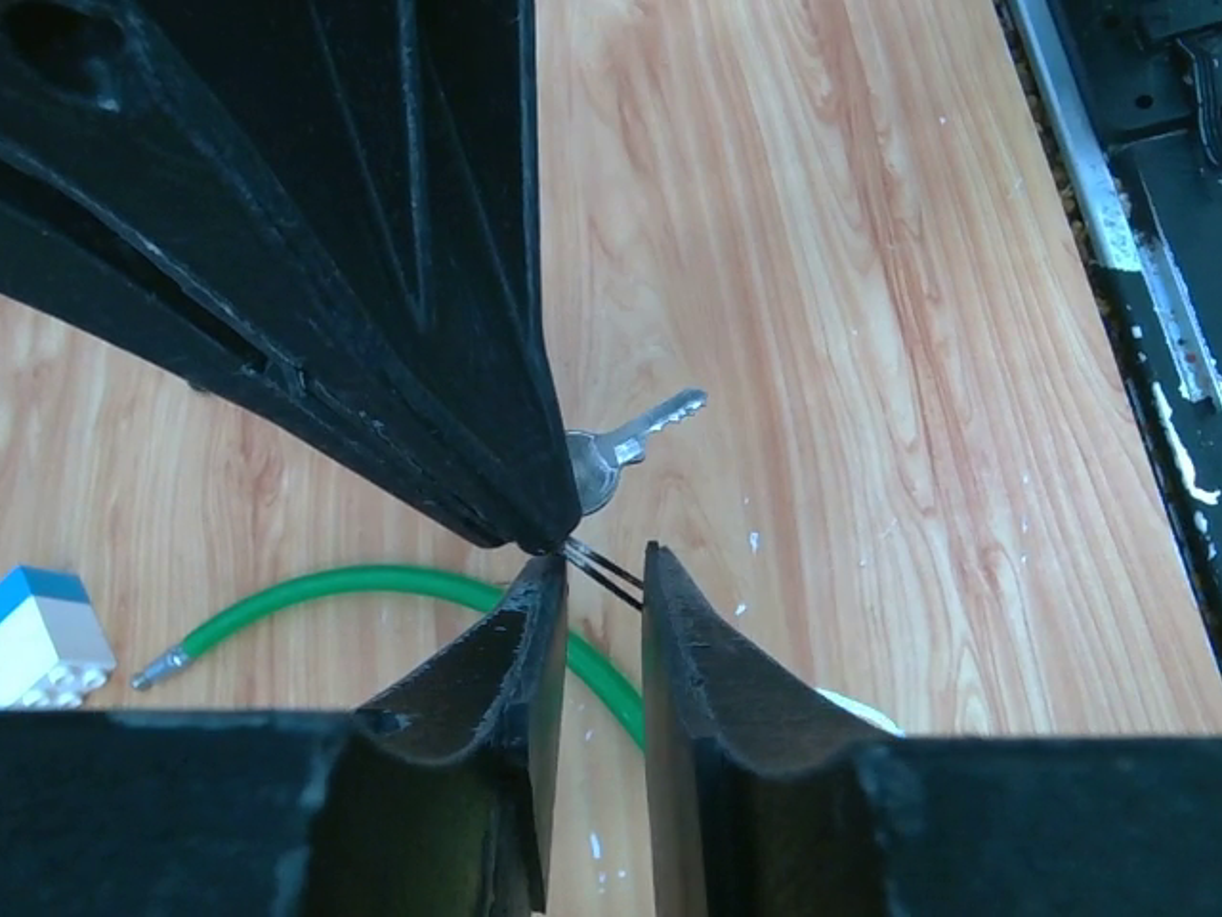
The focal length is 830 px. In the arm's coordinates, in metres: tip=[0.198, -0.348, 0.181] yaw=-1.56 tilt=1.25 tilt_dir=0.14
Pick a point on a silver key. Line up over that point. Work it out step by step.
Silver key: pixel (602, 449)
Going straight down, the gripper lands at: (606, 562)
Gap right in the picture ≈ 0.008 m
Gap up in the picture ≈ 0.013 m
Picture right, in the arm's axes = (cos(yaw), sin(yaw)) = (cos(-1.56), sin(-1.56)) = (0.011, -1.000)
Picture up, in the arm's axes = (-sin(yaw), cos(yaw)) = (1.000, 0.011)
Move = gap right · picture right + gap up · picture up = 0.008 · (0.011, -1.000) + 0.013 · (1.000, 0.011) = (0.013, -0.008) m
Target = tip + move = (0.198, -0.348) + (0.013, -0.008) = (0.211, -0.356) m
Length of the move = √(0.013² + (-0.008)²) = 0.015 m
Already lined up (within 0.02 m)? 0.015 < 0.02, so yes
